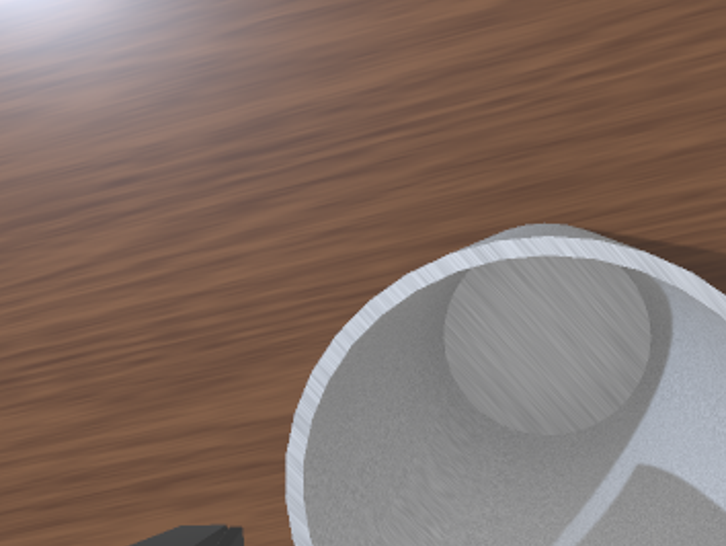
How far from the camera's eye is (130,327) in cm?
21.6

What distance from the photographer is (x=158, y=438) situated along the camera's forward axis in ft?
0.732

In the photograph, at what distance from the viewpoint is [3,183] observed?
0.700ft

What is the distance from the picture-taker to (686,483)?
0.143 metres

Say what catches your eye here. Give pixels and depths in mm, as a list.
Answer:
- cup [554, 483]: 172 mm

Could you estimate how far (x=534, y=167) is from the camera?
0.573 ft

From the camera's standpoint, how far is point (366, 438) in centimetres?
14.5

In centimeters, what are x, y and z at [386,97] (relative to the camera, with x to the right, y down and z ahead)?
(0.7, -4.6, 18.0)

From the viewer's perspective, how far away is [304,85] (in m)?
0.185

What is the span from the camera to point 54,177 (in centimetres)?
20.9
